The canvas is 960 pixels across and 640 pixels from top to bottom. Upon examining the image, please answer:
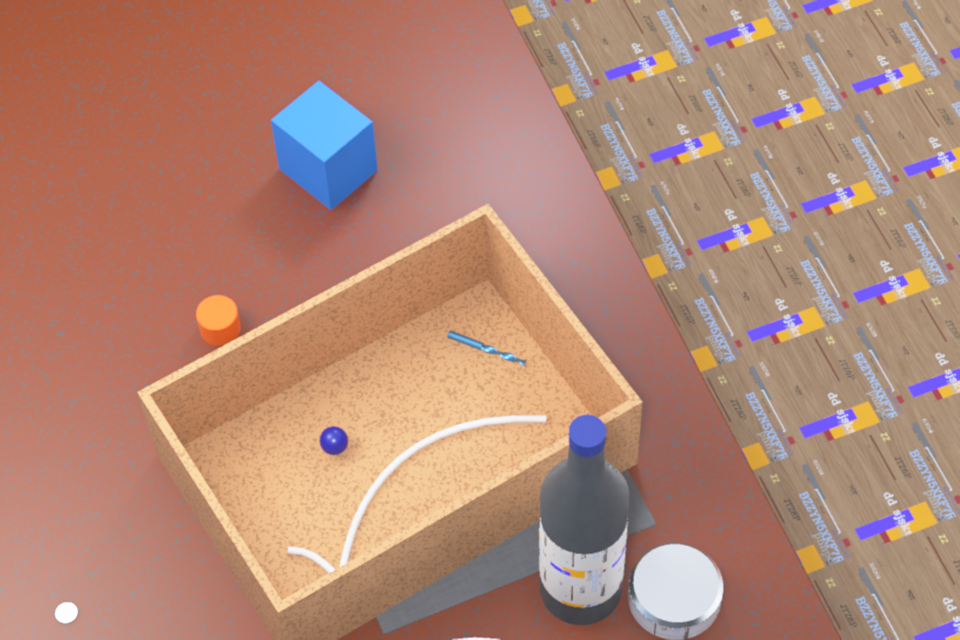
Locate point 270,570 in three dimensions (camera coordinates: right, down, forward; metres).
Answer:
(-0.194, 0.232, 2.041)

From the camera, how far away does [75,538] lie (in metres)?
2.07

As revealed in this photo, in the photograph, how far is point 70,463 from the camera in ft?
6.91

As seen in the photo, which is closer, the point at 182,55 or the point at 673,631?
the point at 673,631

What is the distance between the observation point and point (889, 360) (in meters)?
2.90

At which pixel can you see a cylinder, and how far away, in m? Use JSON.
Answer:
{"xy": [218, 320], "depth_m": 2.151}

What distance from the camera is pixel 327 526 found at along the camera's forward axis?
2.06 meters

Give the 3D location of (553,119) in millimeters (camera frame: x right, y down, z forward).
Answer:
(77, -210, 2308)

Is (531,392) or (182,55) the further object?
(182,55)

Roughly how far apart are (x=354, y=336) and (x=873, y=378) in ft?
3.24

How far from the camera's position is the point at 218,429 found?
212.0 cm

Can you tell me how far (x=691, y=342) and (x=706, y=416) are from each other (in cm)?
81.1

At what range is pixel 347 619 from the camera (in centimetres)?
198.5

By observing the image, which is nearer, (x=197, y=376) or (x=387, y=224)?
(x=197, y=376)

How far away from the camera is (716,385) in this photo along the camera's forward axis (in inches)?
113.76

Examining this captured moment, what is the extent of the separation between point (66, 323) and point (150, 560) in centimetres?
28.1

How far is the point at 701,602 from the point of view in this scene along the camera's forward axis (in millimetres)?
1980

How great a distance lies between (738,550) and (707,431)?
0.420 ft
